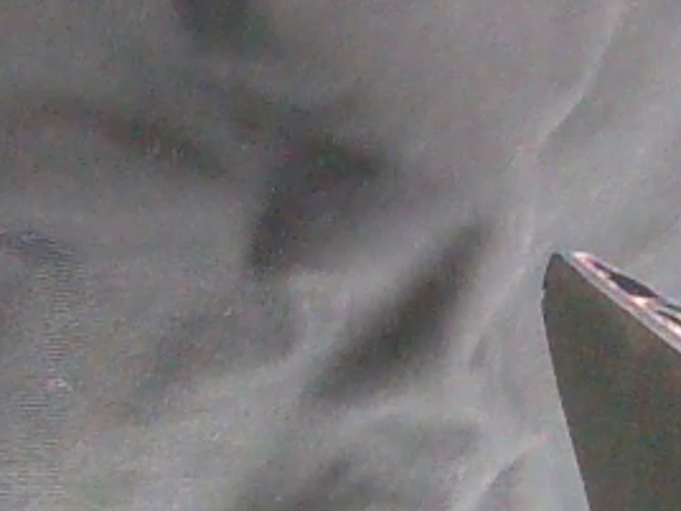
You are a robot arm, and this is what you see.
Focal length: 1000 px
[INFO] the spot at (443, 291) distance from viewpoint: 20.5 centimetres
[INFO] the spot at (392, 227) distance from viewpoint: 19.2 centimetres
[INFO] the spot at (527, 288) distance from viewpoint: 22.0 centimetres
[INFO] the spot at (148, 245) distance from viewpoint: 16.3 centimetres
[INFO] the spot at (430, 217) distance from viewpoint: 19.6 centimetres
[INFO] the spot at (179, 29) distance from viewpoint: 15.2 centimetres
